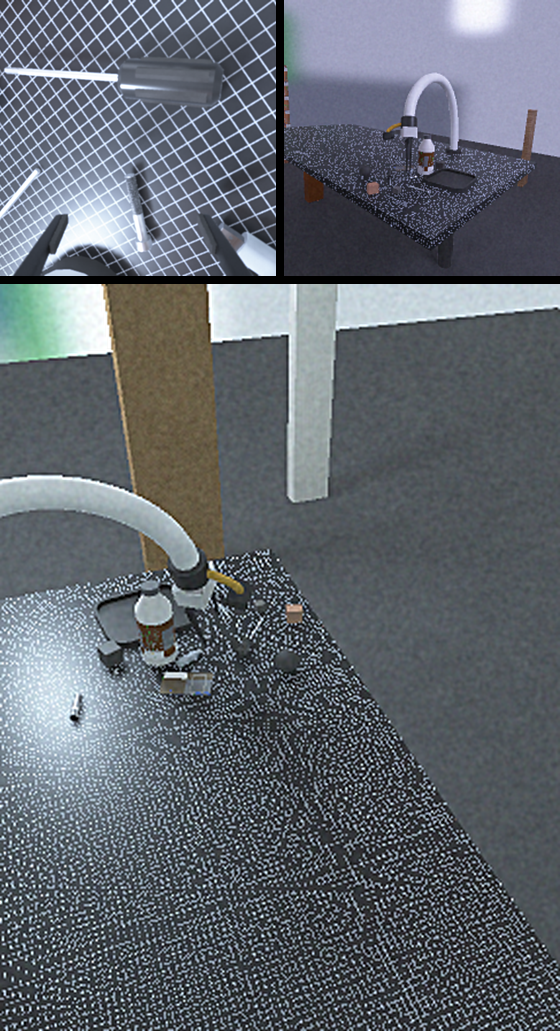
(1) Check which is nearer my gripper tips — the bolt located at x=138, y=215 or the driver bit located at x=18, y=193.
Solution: the bolt
